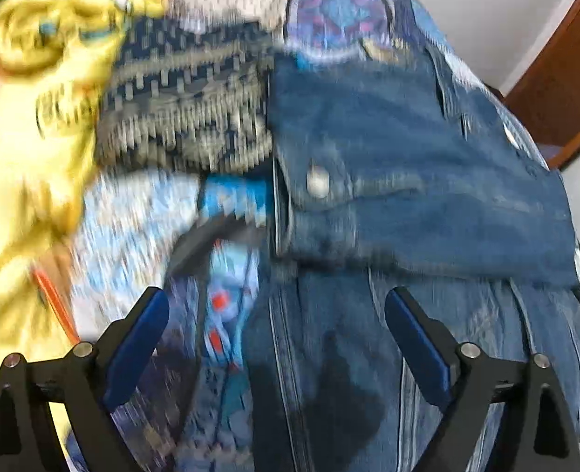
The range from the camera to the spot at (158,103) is 22.1 cm.
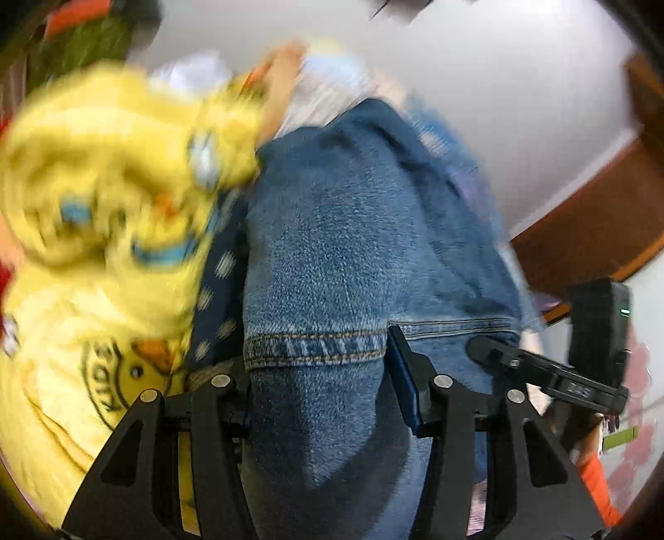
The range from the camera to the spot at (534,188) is 153.4 cm.
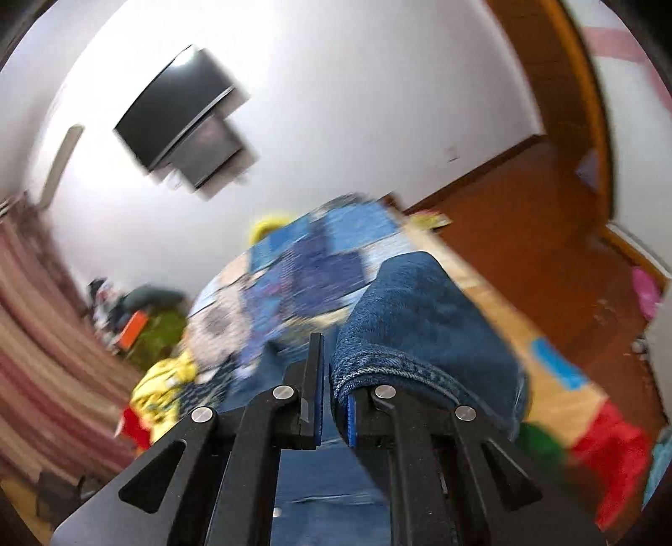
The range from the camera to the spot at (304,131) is 129.0 cm.
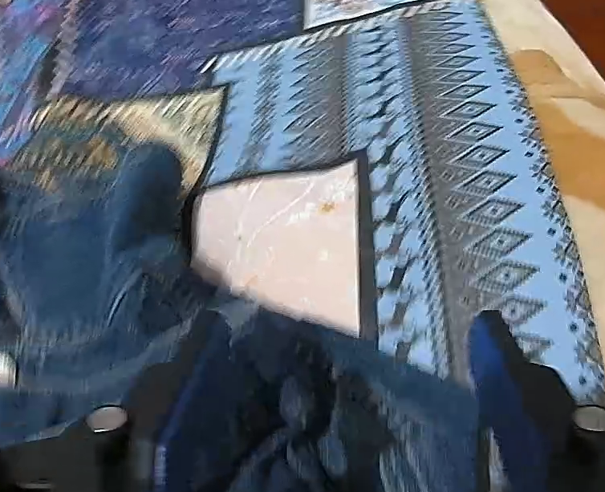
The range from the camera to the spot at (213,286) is 23.8 cm.
